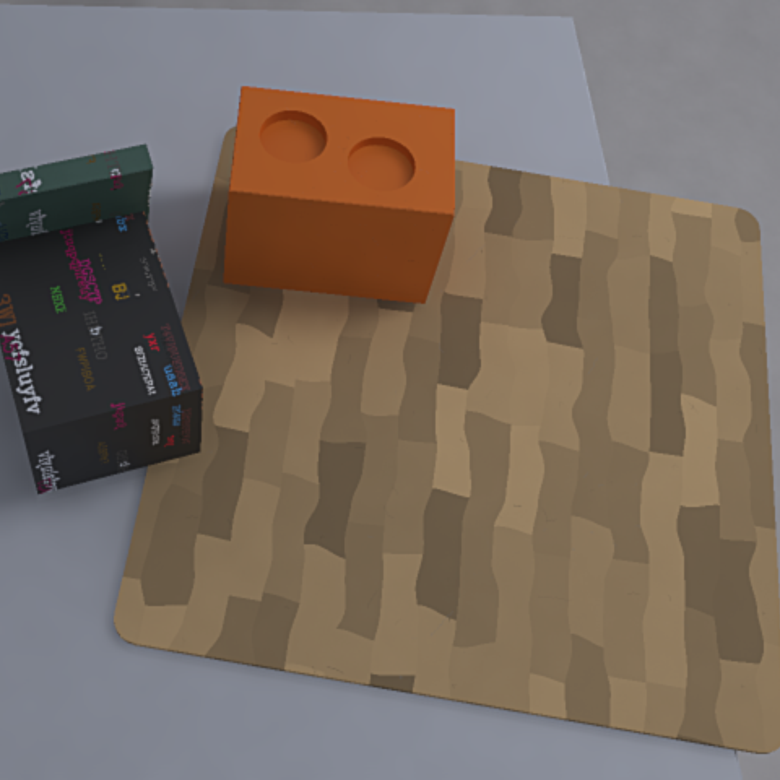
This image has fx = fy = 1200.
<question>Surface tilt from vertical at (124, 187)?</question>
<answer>13°</answer>
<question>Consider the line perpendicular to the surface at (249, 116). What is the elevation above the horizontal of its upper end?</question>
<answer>90°</answer>
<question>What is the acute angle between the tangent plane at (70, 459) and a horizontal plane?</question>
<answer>90°</answer>
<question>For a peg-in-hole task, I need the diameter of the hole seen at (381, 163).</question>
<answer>3.2 cm</answer>
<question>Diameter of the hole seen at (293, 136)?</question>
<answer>3.2 cm</answer>
